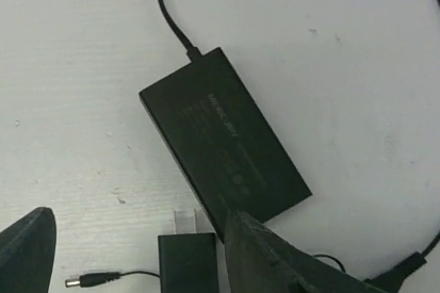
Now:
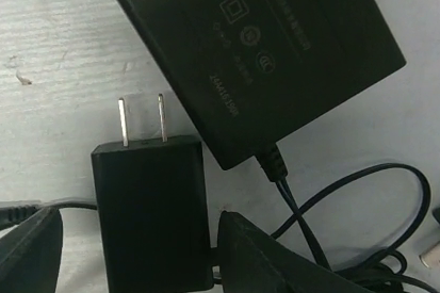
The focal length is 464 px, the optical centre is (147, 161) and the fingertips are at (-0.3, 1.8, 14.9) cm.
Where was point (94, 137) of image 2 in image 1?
[156, 233]
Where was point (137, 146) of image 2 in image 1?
[182, 233]
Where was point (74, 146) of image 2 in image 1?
[144, 239]
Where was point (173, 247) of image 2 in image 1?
[200, 292]
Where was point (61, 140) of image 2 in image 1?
[137, 234]
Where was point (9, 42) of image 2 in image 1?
[115, 180]
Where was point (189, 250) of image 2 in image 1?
out of view
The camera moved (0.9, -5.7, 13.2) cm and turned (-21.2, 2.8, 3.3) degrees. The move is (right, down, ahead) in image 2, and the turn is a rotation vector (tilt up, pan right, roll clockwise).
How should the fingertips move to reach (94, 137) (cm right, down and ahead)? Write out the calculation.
In image 1: (156, 233)
Lens distortion: small
Without the rotation = (156, 233) rotated by (21.2, -2.8, -3.3) degrees = (132, 59)
Parallax in y = 59 - 137 = -78 px
Pixels from centre = 59 - 161 = -102 px
Depth = (focal length * move down - pixels from centre * move ahead) / parallax = (464 * (-5.7) - (-102) * 13.2) / (-78) = (-2644.8 - (-1346.4)) / (-78) = -1298.4 / (-78) = 16.6 cm
Right of the camera = (x - centre x) * depth / focal length = (94 - 147) * 16.6 / 464 = -1.9 cm
Down from the camera = (y - centre y) * depth / focal length = (137 - 161) * 16.6 / 464 = -0.9 cm
Offset = (right, down, depth) - fingertips = (-1.9, -0.9, 16.6) - (-0.3, 1.8, 14.9) = (-1.6, -2.7, 1.7) cm
Would closing now pinch that exact spot? no
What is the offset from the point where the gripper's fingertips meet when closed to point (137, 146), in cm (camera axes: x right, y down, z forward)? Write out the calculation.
In image 1: (182, 233)
Lens distortion: small
Without the rotation = (182, 233) rotated by (21.2, -2.8, -3.3) degrees = (158, 58)
Parallax in y = 58 - 146 = -88 px
Pixels from centre = 58 - 161 = -103 px
Depth = (focal length * move down - pixels from centre * move ahead) / parallax = (464 * (-5.7) - (-103) * 13.2) / (-88) = (-2644.8 - (-1359.6)) / (-88) = -1285.2 / (-88) = 14.6 cm
Right of the camera = (x - centre x) * depth / focal length = (137 - 147) * 14.6 / 464 = -0.3 cm
Down from the camera = (y - centre y) * depth / focal length = (146 - 161) * 14.6 / 464 = -0.5 cm
Offset = (right, down, depth) - fingertips = (-0.3, -0.5, 14.6) - (-0.3, 1.8, 14.9) = (0.0, -2.3, -0.3) cm
Would closing now pinch that exact spot? no
